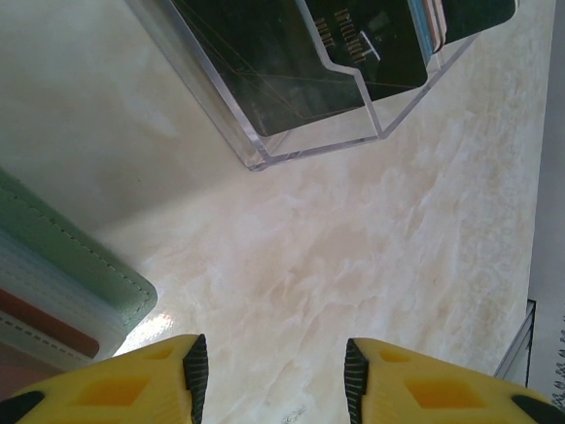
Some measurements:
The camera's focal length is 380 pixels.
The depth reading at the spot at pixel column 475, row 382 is 6.8 cm.
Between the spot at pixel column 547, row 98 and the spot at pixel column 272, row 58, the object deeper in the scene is the spot at pixel column 547, row 98.
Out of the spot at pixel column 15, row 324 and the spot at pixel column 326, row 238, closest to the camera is the spot at pixel column 15, row 324.
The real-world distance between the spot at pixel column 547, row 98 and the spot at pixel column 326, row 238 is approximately 42.9 cm.
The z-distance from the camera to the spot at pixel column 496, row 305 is 41.3 cm.
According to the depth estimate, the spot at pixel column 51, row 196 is 9.4 cm from the camera.
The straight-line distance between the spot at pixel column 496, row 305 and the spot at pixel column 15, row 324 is 44.9 cm.
